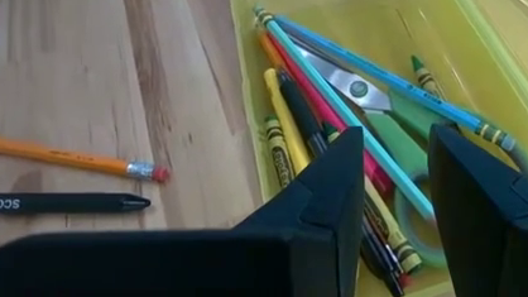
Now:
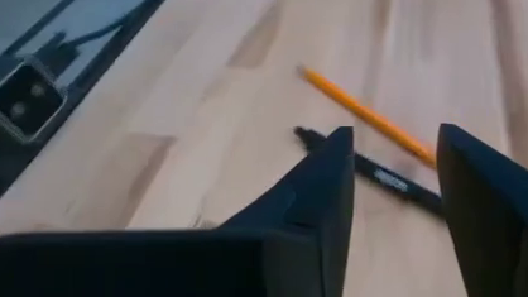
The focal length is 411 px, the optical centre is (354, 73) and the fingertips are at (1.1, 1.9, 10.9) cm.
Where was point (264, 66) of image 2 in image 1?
out of view
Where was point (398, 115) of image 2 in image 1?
[18, 126]
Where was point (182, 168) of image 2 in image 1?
out of view
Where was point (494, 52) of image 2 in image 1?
[125, 16]
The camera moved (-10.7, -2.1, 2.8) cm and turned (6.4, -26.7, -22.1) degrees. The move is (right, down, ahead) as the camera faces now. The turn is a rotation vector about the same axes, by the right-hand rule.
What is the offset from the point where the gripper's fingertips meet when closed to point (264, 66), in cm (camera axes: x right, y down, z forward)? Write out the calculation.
Match in image 1: out of view, so can't triangulate
Depth ≈ 32.5 cm
Right of the camera = (x - centre x) · depth / focal length = (264 - 354) · 32.5 / 411 = -7.1 cm
Down from the camera = (y - centre y) · depth / focal length = (66 - 73) · 32.5 / 411 = -0.6 cm
From the fingertips = (right, down, depth) - fingertips = (-7.1, -0.6, 32.5) - (1.1, 1.9, 10.9) = (-8.2, -2.5, 21.6) cm
If I closed now, would that point be between the fingertips? no
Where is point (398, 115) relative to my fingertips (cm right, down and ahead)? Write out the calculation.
Match in image 1: (18, 126)
Lens distortion: small
Without the rotation = (18, 126) rotated by (-6.4, 26.7, 22.1) degrees = (254, 85)
Disparity in x = 254 - 398 = -144 px
Pixels from centre = 254 - 354 = -100 px
Depth = (focal length · move right - pixels from centre · move ahead) / disparity = (411 · (-10.7) - (-100) · 2.8) / (-144) = (-4397.7 - (-280)) / (-144) = -4117.7 / (-144) = 28.6 cm
Right of the camera = (x - centre x) · depth / focal length = (398 - 354) · 28.6 / 411 = 3.1 cm
Down from the camera = (y - centre y) · depth / focal length = (115 - 73) · 28.6 / 411 = 2.9 cm
From the fingertips = (right, down, depth) - fingertips = (3.1, 2.9, 28.6) - (1.1, 1.9, 10.9) = (2.0, 1.0, 17.7) cm
If I closed now, would that point be between the fingertips? no
